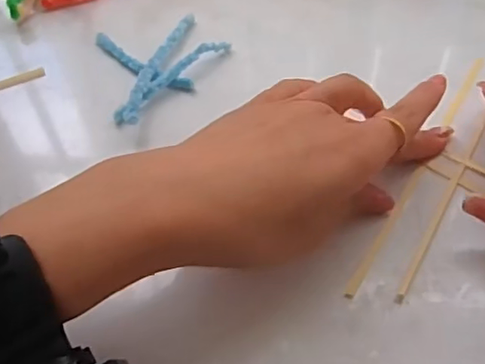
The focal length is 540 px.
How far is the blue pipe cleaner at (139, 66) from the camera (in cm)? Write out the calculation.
Endpoints: (96, 41), (191, 91)
Real size ≈ 6.6 cm
Apparent size = √((191 - 96)² + (91 - 41)²) = 107 px
Distance = focal length × real size / apparent size = 540 × 6.6 / 107 = 33.3 cm
